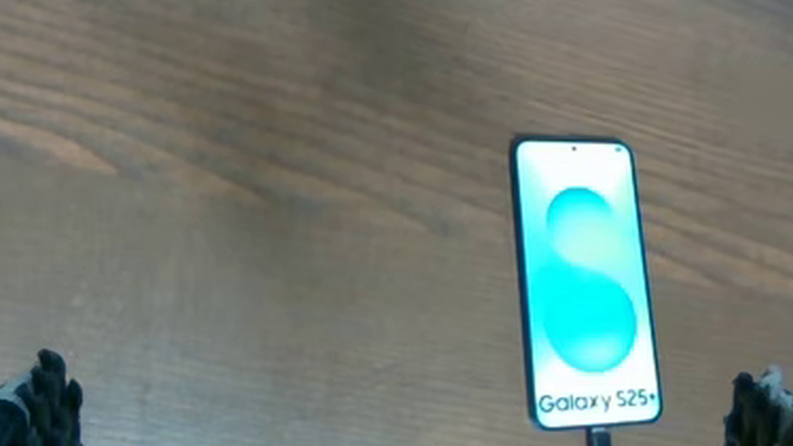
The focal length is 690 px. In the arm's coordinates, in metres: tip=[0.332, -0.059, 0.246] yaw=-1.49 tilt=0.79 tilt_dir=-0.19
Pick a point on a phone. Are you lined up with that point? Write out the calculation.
Phone: at (593, 364)
Going straight down, the gripper lands at: (265, 397)
Offset right in the picture ≈ 0.171 m
Offset up in the picture ≈ 0.018 m
Picture right, in the arm's axes = (cos(yaw), sin(yaw)) = (cos(-1.49), sin(-1.49)) = (0.081, -0.997)
Picture up, in the arm's axes = (-sin(yaw), cos(yaw)) = (0.997, 0.081)
Move = offset right × picture right + offset up × picture up = 0.171 × (0.081, -0.997) + 0.018 × (0.997, 0.081) = (0.032, -0.169) m
New position = tip + move = (0.332, -0.059) + (0.032, -0.169) = (0.364, -0.228) m
Distance to move = √(0.032² + (-0.169)²) = 0.172 m
Lined up (within 0.02 m)? 0.172 ≥ 0.02, so no
